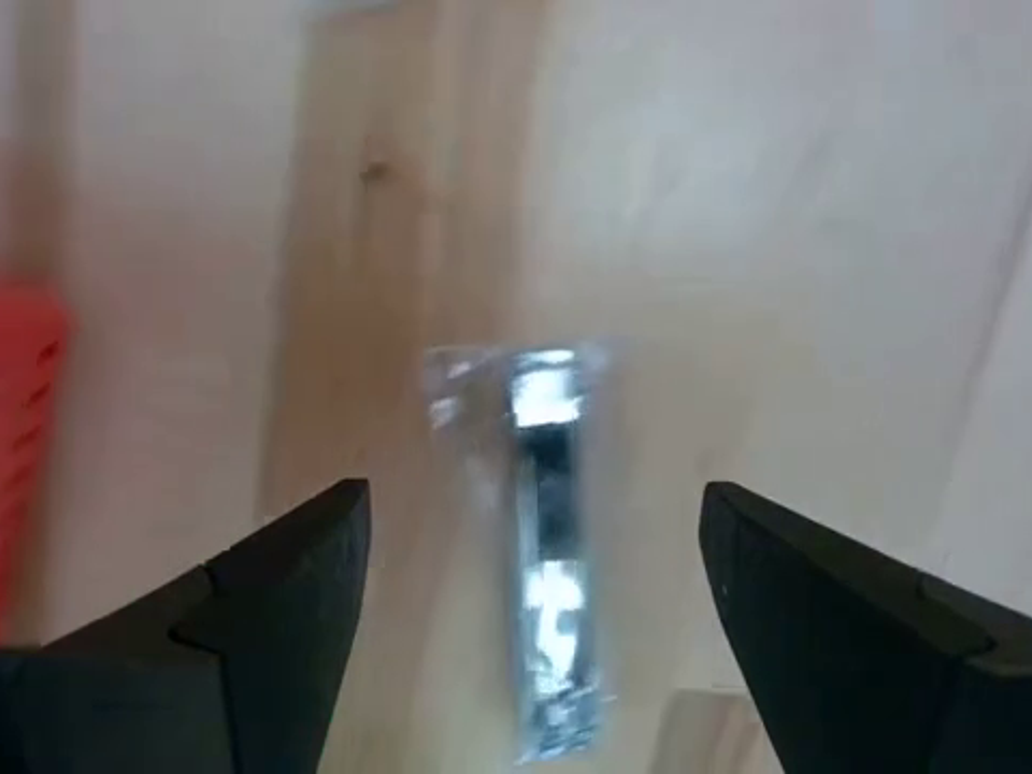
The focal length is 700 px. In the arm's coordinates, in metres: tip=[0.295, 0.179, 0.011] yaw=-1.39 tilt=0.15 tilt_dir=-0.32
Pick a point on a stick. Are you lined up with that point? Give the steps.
Stick: at (549, 547)
Spot straight below the gripper: (519, 461)
Error right in the picture ≈ 0.006 m
Error up in the picture ≈ -0.017 m
Picture right, in the arm's axes = (cos(yaw), sin(yaw)) = (cos(-1.39), sin(-1.39)) = (0.180, -0.984)
Picture up, in the arm's axes = (-sin(yaw), cos(yaw)) = (0.984, 0.180)
Move = error right × picture right + error up × picture up = 0.006 × (0.180, -0.984) + (-0.017) × (0.984, 0.180) = (-0.016, -0.009) m
Target = tip + move = (0.295, 0.179) + (-0.016, -0.009) = (0.279, 0.170) m
Distance to move = √((-0.016)² + (-0.009)²) = 0.018 m
Lined up (within 0.02 m)? 0.018 < 0.02, so yes
